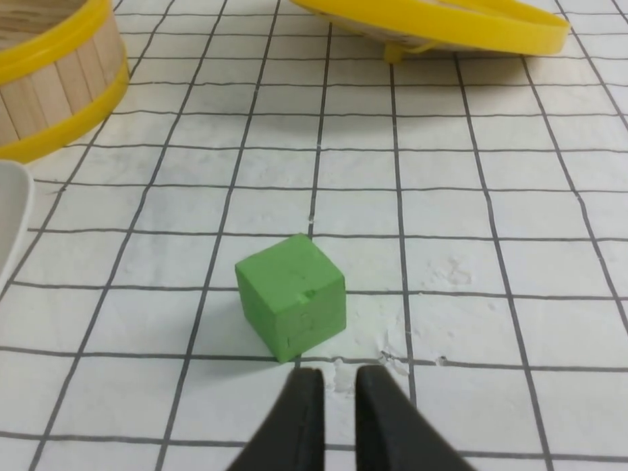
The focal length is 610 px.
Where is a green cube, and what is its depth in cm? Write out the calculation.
Position in the image: (292, 295)
Endpoints: (266, 248), (321, 342)
Span in pixels = √((321 - 266)² + (342 - 248)²) = 109 px
True span ≈ 4.7 cm
Distance = focal length · true span / span in pixels = 610 · 4.7 / 109 = 26.3 cm
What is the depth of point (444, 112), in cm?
40.0
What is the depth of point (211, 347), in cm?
26.8
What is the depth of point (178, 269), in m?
0.30
